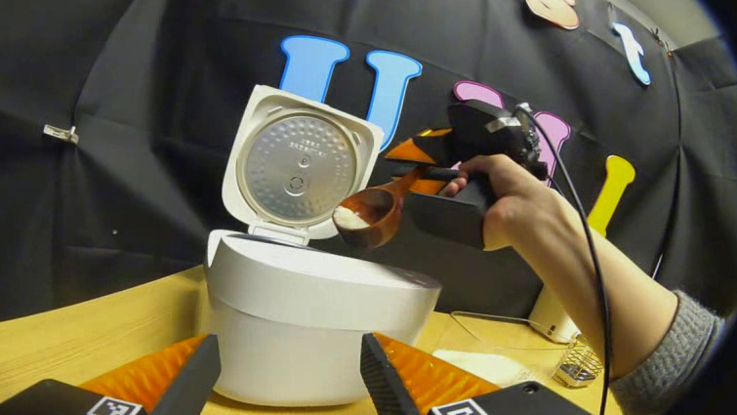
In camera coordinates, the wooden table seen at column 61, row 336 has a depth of 18.1 cm.
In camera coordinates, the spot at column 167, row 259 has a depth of 76.9 cm.
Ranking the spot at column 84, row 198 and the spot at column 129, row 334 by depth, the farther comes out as the spot at column 84, row 198.
